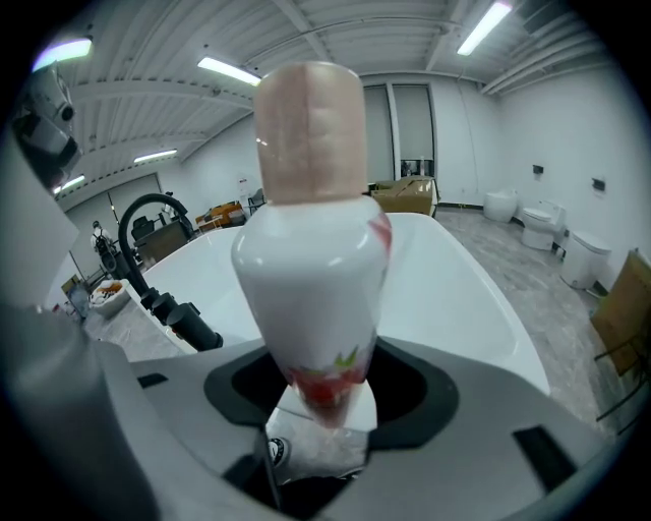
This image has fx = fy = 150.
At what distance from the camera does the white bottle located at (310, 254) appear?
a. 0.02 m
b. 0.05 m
b
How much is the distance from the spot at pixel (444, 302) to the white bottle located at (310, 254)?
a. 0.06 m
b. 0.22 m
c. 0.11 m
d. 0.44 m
d
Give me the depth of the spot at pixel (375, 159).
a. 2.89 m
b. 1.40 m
a
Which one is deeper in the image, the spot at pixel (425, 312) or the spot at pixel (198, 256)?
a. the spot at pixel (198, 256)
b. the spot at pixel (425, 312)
a
